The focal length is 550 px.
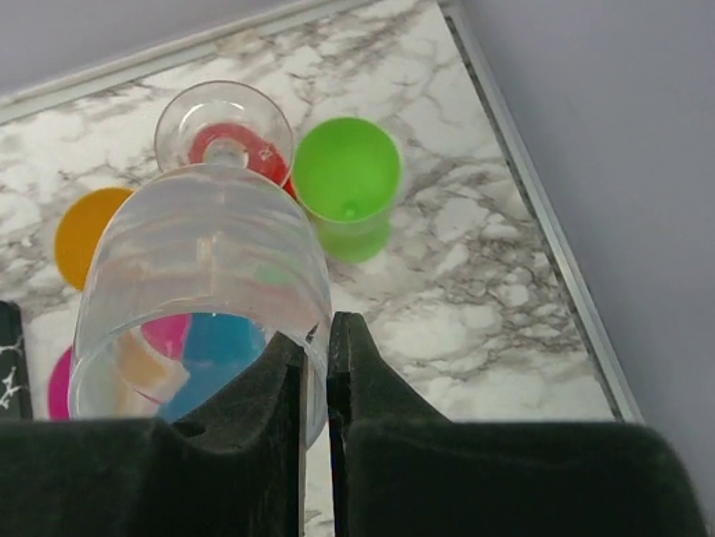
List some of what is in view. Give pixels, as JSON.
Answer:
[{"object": "clear ribbed wine glass", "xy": [201, 252]}]

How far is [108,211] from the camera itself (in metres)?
0.415

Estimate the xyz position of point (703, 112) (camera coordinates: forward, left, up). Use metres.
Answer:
(0.338, -0.216, 0.097)

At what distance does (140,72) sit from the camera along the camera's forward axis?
60.5cm

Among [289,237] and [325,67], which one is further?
[325,67]

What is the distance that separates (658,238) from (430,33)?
33.4 cm

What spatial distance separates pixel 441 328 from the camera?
1.783 ft

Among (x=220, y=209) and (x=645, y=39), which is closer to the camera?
(x=220, y=209)

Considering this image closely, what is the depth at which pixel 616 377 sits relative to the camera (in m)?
0.537

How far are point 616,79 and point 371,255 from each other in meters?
0.268

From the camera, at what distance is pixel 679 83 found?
34.9cm

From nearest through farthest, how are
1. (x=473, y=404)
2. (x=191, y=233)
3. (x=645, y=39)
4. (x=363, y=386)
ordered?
(x=363, y=386) → (x=191, y=233) → (x=645, y=39) → (x=473, y=404)

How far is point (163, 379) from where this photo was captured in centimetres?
14.4

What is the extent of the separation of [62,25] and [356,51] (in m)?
0.309

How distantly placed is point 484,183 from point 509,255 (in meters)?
0.080

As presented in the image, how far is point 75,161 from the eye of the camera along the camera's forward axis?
1.922ft

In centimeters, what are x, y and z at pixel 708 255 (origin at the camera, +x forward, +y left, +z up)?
(38.1, -24.5, 0.9)

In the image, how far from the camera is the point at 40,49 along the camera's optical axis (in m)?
0.565
